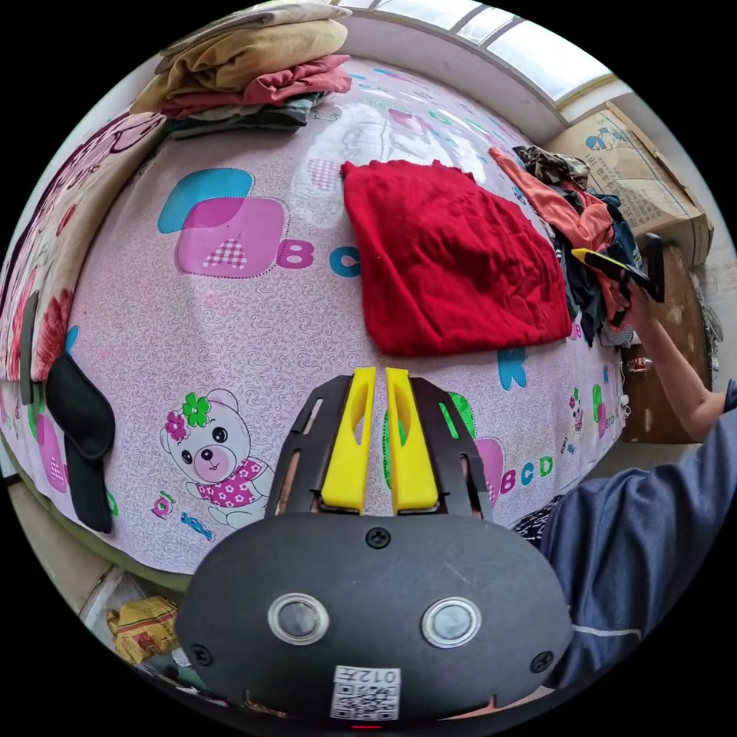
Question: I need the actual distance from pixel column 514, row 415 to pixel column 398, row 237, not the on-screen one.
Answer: Around 12.8 in

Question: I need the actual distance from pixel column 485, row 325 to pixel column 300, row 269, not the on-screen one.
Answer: Around 10.0 in

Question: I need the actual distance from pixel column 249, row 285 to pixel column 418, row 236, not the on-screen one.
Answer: Around 7.8 in

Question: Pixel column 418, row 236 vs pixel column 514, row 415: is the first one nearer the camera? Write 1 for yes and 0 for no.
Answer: 1

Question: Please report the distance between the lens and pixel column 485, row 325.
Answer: Around 10.9 in

